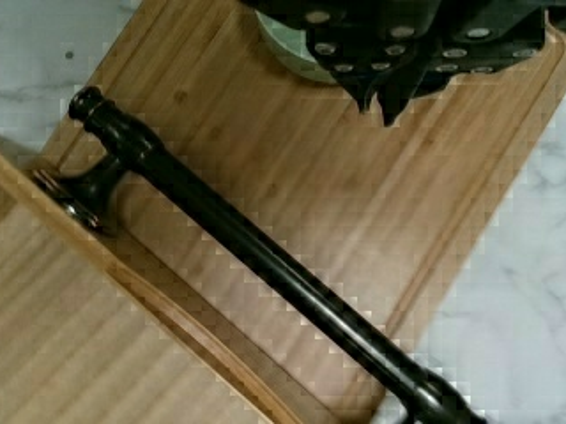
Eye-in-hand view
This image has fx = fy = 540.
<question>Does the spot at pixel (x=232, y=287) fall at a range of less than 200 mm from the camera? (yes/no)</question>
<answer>no</answer>
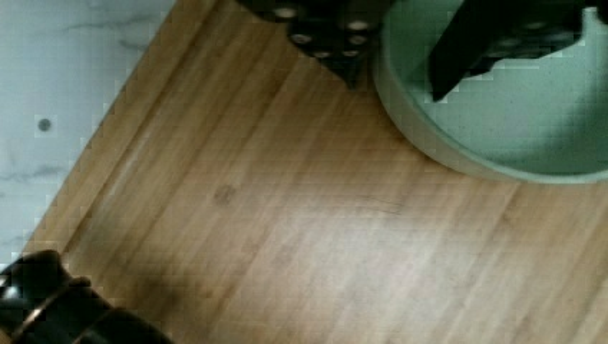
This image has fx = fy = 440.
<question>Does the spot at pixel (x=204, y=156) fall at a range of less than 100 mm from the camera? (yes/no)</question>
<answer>no</answer>
